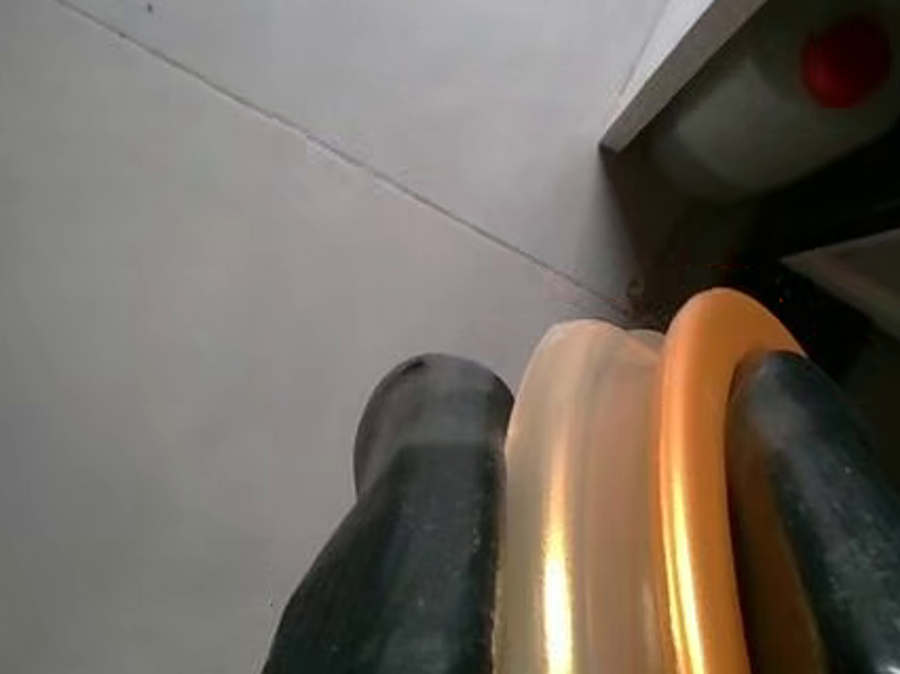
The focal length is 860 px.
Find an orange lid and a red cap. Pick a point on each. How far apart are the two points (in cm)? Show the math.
Orange lid: pixel (704, 582), depth: about 6.7 cm
Red cap: pixel (808, 75), depth: about 42.4 cm
Offset in the image plane: about 20.0 cm
Depth offset = 42.4 - 6.7 = 35.7 cm
Distance = sqrt(offset in the image plane^2 + depth offset^2) = sqrt(20.0^2 + 35.7^2) = 40.9 cm
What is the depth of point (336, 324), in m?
0.637
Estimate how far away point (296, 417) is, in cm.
63.7
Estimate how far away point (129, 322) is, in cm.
62.2
